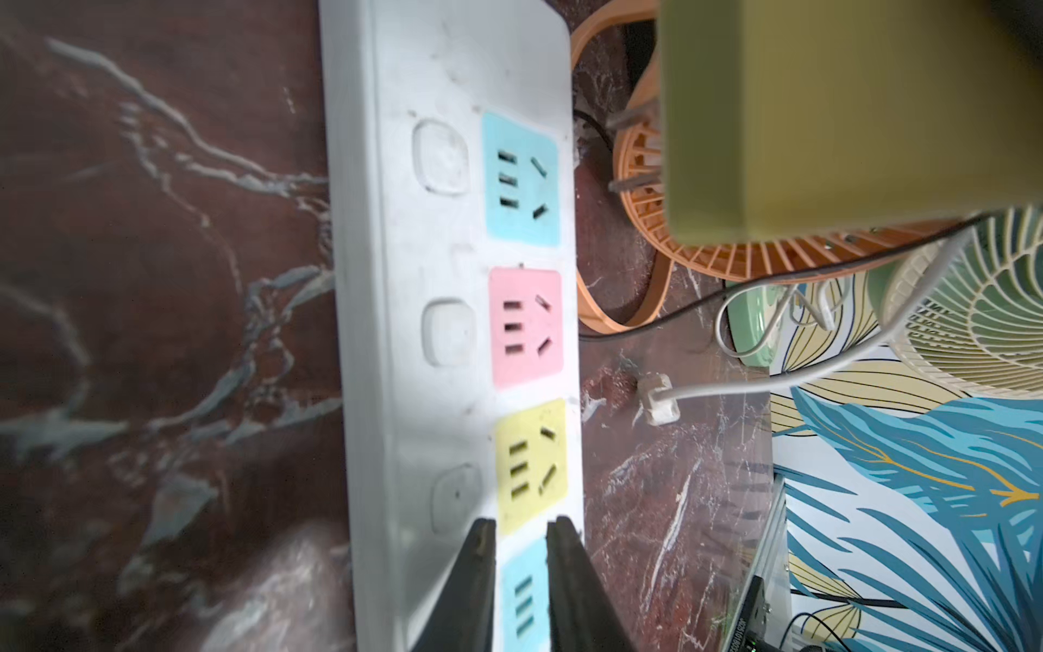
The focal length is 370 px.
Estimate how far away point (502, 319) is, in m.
0.11
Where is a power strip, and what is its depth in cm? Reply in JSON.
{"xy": [451, 317], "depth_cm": 9.6}
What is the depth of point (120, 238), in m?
0.07
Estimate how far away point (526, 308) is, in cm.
11.8
